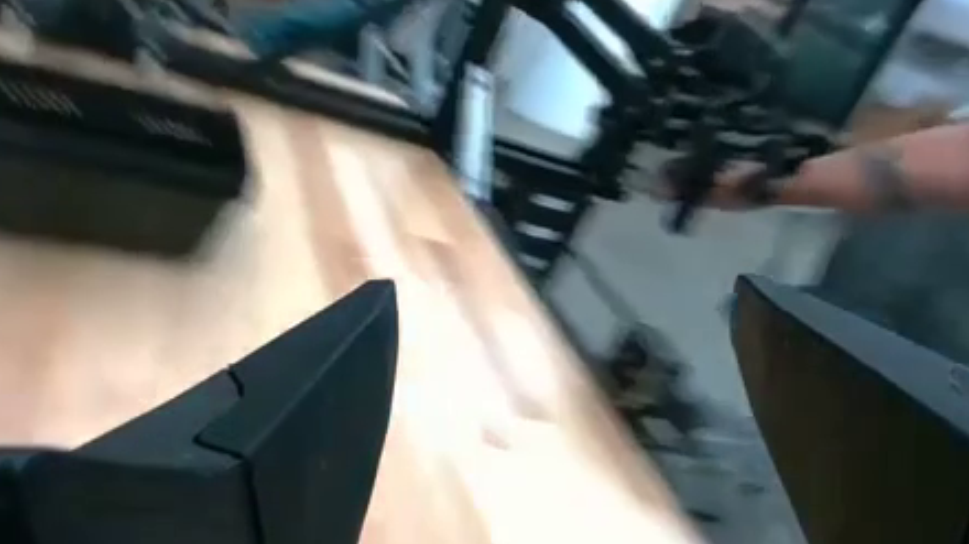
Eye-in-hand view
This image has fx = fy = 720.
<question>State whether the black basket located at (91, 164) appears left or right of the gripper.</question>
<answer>left</answer>
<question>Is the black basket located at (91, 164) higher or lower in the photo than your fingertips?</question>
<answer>higher</answer>
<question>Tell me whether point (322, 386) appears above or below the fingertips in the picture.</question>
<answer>below</answer>
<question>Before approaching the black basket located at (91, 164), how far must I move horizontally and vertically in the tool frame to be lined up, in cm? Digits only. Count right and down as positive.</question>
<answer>[-21.8, 5.7]</answer>
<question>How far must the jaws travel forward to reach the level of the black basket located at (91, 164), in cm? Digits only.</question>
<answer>24.6</answer>
